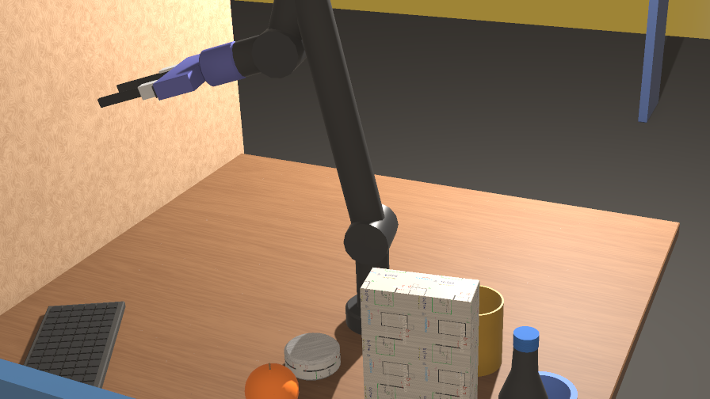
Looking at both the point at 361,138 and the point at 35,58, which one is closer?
the point at 361,138

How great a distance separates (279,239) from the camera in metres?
1.870

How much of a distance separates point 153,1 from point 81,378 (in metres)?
0.796

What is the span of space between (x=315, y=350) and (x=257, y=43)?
46.6 cm

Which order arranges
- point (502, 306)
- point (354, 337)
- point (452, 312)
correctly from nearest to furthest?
point (452, 312), point (502, 306), point (354, 337)

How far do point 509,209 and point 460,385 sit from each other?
709 millimetres

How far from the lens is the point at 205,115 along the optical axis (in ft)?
6.957

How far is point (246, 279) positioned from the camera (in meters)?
1.731

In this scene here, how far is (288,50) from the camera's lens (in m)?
1.388

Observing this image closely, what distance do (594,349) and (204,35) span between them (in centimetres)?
107.5

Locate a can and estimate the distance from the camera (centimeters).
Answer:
(312, 356), 144.2 centimeters

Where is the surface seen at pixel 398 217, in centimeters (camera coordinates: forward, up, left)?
(193.9, -3.6, -8.8)

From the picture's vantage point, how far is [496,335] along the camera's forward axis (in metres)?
1.423

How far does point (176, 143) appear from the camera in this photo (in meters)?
2.037

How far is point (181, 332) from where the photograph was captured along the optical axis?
158.0 centimetres

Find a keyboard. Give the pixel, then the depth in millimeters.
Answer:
[77,341], 1537 millimeters

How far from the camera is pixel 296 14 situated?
137.4 cm

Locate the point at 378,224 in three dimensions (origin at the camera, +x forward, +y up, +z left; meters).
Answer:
(1.477, -0.038, -0.036)
